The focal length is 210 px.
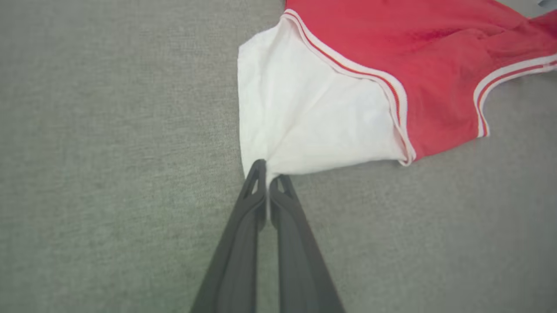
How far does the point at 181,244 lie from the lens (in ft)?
0.40

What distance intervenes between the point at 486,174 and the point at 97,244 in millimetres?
285

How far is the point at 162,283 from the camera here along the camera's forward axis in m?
0.12

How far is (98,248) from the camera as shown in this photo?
0.12m

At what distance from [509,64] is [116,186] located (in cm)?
38.4

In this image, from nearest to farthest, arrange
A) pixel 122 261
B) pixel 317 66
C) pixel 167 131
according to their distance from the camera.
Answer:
pixel 122 261, pixel 167 131, pixel 317 66

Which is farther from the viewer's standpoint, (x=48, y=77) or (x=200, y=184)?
(x=48, y=77)

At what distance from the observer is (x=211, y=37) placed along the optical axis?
0.638 feet

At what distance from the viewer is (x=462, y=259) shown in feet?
0.47

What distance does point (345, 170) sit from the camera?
0.15 metres

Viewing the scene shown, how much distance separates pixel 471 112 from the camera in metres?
0.19

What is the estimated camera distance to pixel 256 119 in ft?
0.51

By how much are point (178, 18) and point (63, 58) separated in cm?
10.4

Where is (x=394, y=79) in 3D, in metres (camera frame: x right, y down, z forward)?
(0.097, -0.058, 0.173)

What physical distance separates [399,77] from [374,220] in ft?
0.40

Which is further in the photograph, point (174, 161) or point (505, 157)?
point (505, 157)

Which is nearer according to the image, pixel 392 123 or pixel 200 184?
pixel 200 184

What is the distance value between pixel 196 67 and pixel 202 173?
0.09 m

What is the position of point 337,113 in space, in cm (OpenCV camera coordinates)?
(4.5, -2.8, 15.9)

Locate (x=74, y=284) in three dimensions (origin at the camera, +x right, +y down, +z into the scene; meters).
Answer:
(-0.111, 0.074, 0.109)

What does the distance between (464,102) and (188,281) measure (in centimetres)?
26.2

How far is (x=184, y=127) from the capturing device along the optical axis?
15.1 cm

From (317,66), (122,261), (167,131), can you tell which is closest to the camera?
(122,261)
